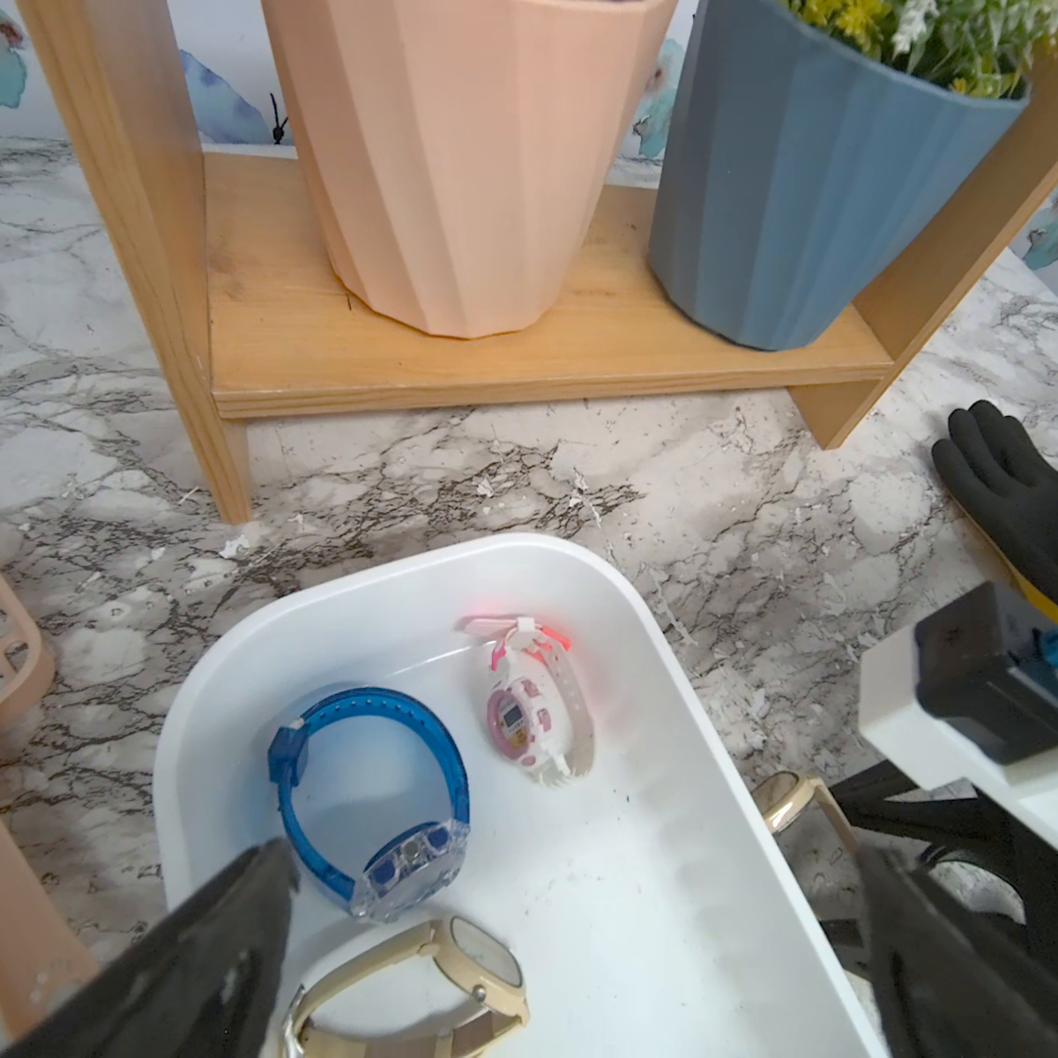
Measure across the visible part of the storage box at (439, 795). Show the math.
Actual size ~ 18.1 cm
Opposite edges: (152, 795), (749, 795)
Size in the image = 749 - 152 = 597 px
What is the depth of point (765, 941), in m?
0.204
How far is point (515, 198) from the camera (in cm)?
20.0
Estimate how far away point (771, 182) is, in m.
0.237
